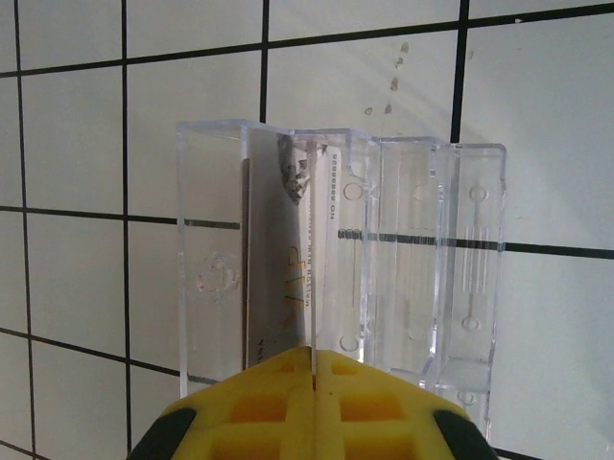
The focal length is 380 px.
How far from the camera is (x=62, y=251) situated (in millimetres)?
274

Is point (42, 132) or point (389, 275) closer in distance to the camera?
point (389, 275)

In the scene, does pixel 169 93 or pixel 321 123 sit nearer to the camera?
pixel 321 123

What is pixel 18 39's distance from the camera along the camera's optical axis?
0.272 metres

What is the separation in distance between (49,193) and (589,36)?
1.081 feet

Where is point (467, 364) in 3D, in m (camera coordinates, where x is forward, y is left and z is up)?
(0.181, -0.078, -0.064)

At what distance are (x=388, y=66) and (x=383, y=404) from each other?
0.161 meters

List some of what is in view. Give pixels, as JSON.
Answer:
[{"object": "credit card", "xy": [276, 260]}, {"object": "clear rack", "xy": [427, 260]}]

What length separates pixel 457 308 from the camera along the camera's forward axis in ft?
0.594

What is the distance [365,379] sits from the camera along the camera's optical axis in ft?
0.246

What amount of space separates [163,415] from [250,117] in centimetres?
17.6

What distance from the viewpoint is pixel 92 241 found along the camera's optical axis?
0.262 m

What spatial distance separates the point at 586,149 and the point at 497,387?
11.4 centimetres

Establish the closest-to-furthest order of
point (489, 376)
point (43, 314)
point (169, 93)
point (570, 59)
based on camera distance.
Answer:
point (570, 59)
point (489, 376)
point (169, 93)
point (43, 314)

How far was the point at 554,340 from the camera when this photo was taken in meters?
0.168

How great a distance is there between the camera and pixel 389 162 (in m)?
0.187

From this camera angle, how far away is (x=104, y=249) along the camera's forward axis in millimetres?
259

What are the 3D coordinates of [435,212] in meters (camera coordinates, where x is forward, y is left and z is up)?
(0.181, -0.062, 0.010)
